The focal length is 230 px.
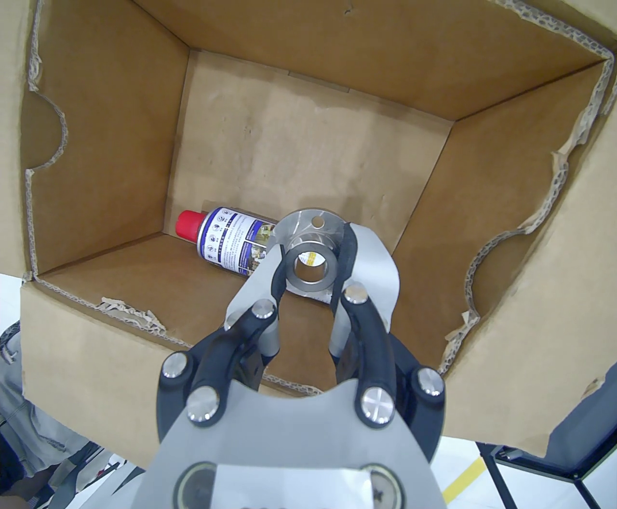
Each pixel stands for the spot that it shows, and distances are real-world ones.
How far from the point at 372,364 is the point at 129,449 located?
0.740 feet

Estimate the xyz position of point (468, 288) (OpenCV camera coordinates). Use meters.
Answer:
(0.099, 0.027, 0.135)

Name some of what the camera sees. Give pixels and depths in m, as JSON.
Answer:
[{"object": "spray can", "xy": [226, 238], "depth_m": 0.223}, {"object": "metal flange", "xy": [308, 240], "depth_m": 0.118}, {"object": "box", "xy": [314, 125], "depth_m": 0.242}]

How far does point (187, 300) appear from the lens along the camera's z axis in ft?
0.642

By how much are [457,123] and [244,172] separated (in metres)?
0.227

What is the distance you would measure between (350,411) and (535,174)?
0.473 feet

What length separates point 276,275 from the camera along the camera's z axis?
0.106 metres

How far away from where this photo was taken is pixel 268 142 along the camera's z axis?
0.253 meters

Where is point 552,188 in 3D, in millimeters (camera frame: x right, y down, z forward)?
(116, -26, 99)

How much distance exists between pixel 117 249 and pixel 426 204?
0.318m

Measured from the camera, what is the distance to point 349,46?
0.155 meters

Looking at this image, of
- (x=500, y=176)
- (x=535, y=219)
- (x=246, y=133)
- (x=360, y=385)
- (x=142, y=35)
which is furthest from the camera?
(x=246, y=133)

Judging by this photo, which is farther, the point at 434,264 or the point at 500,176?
the point at 434,264

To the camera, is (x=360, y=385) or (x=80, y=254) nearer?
(x=360, y=385)

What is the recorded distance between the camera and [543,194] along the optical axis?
10.3 cm

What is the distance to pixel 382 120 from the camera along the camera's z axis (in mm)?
232

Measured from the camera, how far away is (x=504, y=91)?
139 millimetres

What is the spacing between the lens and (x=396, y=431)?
0.053 meters
